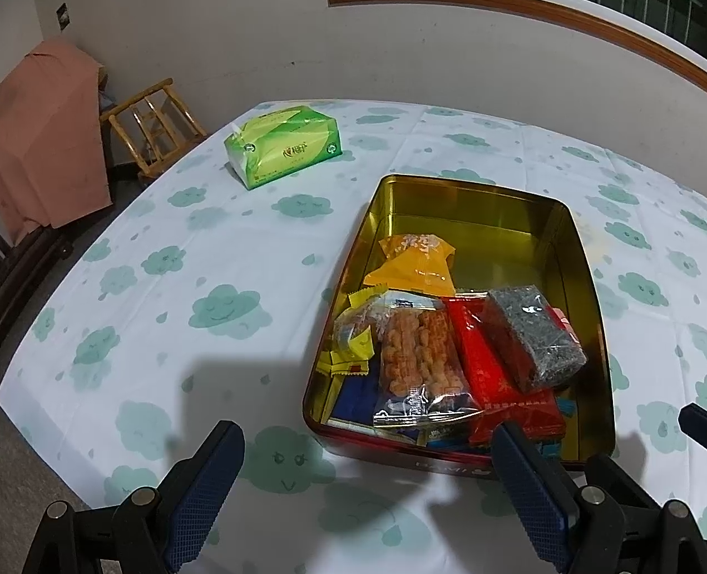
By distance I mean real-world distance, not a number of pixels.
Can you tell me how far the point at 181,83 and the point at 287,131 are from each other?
1.495m

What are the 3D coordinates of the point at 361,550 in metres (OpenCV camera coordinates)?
(0.003, 0.148, 0.152)

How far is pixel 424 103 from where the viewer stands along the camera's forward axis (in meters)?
1.126

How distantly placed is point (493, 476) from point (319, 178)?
36.5 centimetres

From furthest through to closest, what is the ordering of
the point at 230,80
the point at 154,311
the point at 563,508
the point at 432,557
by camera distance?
the point at 230,80
the point at 154,311
the point at 432,557
the point at 563,508

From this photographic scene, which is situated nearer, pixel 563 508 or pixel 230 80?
pixel 563 508

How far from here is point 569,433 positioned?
179 millimetres

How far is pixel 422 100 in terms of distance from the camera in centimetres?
112.0

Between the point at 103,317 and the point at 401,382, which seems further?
the point at 103,317

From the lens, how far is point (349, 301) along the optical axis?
22.8cm

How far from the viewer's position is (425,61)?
3.303 feet

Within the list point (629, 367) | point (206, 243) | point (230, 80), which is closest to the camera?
point (629, 367)

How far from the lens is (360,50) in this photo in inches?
41.42

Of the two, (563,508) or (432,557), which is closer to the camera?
(563,508)

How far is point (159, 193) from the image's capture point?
452mm

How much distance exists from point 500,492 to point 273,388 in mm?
167

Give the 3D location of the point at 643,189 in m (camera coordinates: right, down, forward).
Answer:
(0.450, -0.175, 0.383)

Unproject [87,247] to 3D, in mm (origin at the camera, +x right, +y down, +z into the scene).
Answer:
(-1539, -287, 1541)

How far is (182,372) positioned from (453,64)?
4.004ft

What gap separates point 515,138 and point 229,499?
1.916 feet

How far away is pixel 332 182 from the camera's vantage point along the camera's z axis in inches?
15.64

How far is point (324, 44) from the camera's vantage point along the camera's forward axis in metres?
1.071

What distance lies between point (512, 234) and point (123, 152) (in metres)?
2.570
